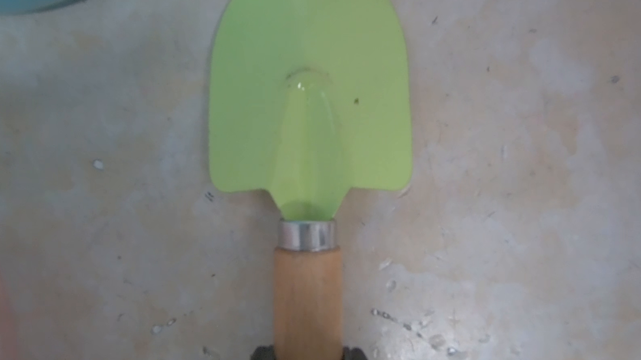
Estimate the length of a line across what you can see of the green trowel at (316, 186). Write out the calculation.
Real span ≈ 6.3 cm
Edge pixels: (216, 186), (403, 186)
Span in pixels = 403 − 216 = 187 px
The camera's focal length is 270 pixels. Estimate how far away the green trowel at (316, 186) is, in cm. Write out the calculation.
Depth = focal length × real span ÷ span in pixels = 270 × 6.3 ÷ 187 = 9.1 cm
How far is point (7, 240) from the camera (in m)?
0.096
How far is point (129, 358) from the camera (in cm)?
9.6
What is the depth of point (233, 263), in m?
0.097
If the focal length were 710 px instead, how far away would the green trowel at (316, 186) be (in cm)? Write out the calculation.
Depth = focal length × real span ÷ span in pixels = 710 × 6.3 ÷ 187 = 23.9 cm
